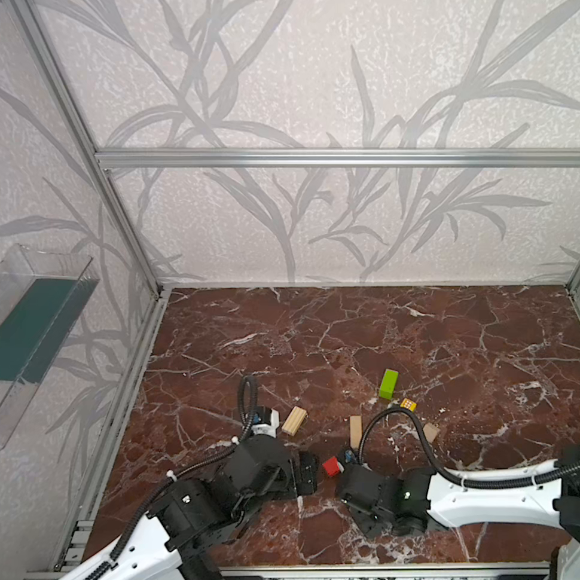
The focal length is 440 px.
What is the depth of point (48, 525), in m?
0.84
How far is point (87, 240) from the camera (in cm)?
97.9
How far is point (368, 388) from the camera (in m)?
1.03
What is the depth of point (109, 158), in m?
0.96
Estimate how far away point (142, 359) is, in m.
1.11
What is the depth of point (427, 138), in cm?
96.3
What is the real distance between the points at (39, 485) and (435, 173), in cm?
103.9
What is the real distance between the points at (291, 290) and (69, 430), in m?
0.61
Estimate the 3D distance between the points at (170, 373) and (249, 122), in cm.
60.1
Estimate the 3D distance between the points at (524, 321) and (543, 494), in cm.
76.9
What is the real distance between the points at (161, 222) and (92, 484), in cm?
62.9
